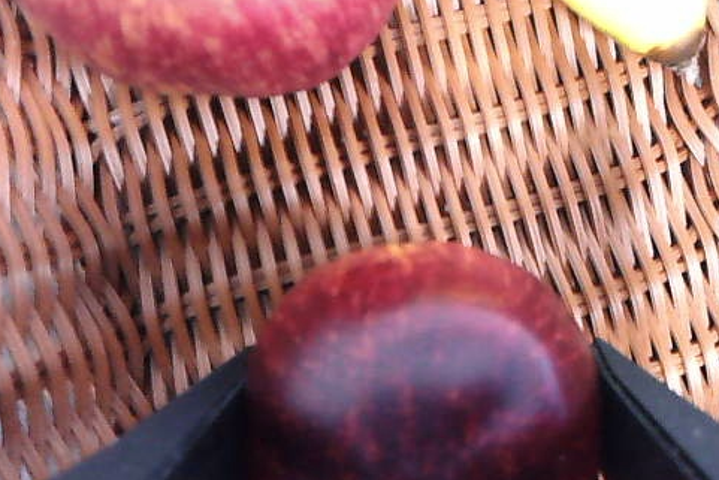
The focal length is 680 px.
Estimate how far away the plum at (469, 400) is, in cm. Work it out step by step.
True size ~ 5.2 cm
Edges: (247, 400), (598, 400)
Apparent size = 598 - 247 = 351 px
Depth = focal length * true size / apparent size = 680 * 5.2 / 351 = 10.1 cm
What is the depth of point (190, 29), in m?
0.096
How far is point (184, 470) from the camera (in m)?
0.089
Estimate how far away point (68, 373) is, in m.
0.127
